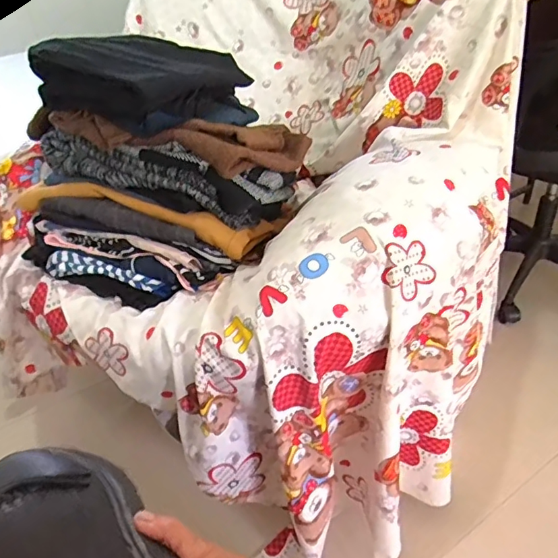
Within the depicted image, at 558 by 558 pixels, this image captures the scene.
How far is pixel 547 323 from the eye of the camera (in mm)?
1205

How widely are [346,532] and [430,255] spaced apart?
535 millimetres

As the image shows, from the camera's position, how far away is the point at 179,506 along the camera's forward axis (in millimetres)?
1060

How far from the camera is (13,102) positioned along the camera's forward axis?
3.634 ft

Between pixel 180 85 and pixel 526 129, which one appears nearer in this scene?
pixel 180 85

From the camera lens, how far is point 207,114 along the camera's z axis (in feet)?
2.479

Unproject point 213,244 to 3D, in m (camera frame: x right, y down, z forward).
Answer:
(-0.092, -0.049, 0.694)

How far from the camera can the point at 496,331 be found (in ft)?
3.984

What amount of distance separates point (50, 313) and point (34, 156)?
10.85 inches

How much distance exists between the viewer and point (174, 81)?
2.065 feet

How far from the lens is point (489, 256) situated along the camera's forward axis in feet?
2.546

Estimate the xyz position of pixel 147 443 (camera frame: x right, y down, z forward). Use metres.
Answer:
(-0.284, 0.354, 1.062)

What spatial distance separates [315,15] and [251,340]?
647 millimetres

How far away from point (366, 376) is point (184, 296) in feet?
0.922

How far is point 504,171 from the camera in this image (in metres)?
0.829

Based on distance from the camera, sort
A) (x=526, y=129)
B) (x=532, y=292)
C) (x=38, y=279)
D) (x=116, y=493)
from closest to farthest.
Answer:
(x=116, y=493), (x=38, y=279), (x=526, y=129), (x=532, y=292)

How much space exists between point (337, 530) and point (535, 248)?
0.900 meters

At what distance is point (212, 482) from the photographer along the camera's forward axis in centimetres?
74.9

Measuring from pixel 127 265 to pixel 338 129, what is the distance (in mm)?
452

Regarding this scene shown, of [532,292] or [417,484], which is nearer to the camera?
[417,484]

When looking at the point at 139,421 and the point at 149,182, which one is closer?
the point at 149,182

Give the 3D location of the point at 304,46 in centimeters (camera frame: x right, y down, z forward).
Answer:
(5.0, -44.8, 94.9)

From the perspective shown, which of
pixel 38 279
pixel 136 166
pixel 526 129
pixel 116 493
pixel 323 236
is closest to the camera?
pixel 116 493
